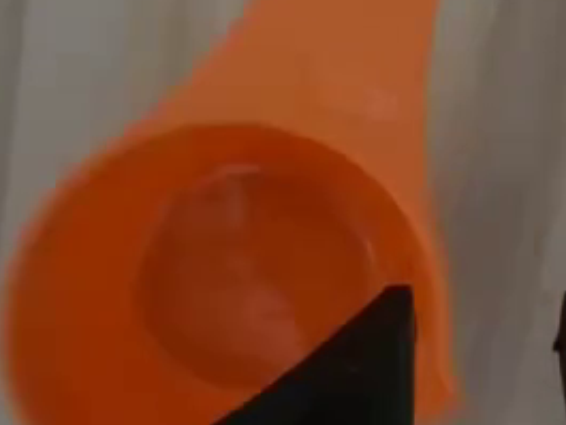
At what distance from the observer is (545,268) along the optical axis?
0.631 ft

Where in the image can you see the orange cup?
(229, 270)

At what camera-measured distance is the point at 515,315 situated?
194mm

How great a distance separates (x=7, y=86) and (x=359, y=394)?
154mm

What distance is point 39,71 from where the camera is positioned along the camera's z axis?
0.194m

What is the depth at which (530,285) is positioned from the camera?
0.633ft

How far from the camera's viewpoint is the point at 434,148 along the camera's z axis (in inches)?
7.52

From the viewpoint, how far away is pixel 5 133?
19.6 cm

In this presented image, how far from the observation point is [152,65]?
0.192 meters

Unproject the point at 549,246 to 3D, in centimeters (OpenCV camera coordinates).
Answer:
(7.8, 1.0, 19.2)

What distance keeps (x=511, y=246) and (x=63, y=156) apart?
12.4cm

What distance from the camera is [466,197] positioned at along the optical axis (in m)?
0.192

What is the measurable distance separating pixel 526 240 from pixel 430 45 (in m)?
0.062

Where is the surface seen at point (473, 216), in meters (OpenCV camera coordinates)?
(0.054, 0.001, 0.192)

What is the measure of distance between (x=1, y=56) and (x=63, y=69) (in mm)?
15
